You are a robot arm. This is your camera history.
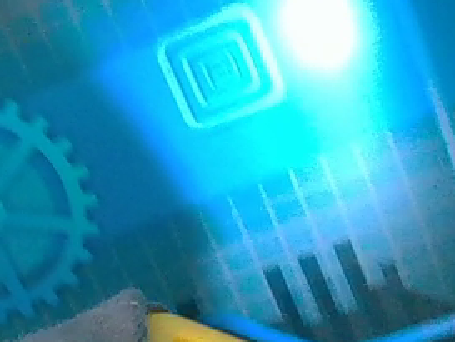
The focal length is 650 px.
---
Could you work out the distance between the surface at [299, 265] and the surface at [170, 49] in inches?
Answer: 11.6 in.
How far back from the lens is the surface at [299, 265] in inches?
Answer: 31.1 in.
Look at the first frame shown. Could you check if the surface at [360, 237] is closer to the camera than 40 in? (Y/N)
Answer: Y.
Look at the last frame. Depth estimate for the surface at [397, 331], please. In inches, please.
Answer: 32.5 in.
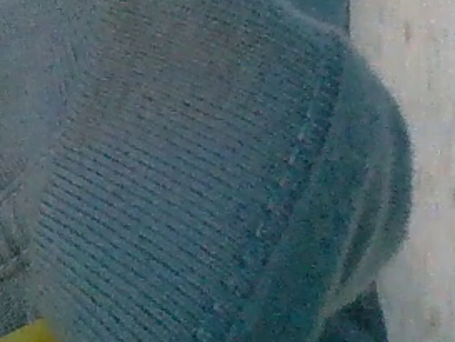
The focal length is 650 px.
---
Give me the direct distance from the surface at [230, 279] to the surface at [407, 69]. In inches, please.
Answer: 6.4 in.
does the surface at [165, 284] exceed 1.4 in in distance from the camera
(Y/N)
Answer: Y.
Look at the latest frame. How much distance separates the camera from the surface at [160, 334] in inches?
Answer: 2.5 in.
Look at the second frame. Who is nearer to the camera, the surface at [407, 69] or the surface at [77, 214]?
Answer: The surface at [77, 214].
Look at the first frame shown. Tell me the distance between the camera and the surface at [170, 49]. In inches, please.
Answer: 27.2 in.
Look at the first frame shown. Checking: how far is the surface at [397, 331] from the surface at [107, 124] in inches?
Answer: 16.6 in.
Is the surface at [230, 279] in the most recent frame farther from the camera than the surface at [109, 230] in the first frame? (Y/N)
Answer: N.
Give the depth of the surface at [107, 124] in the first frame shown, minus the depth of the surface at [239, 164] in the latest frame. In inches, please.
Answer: 25.4 in.
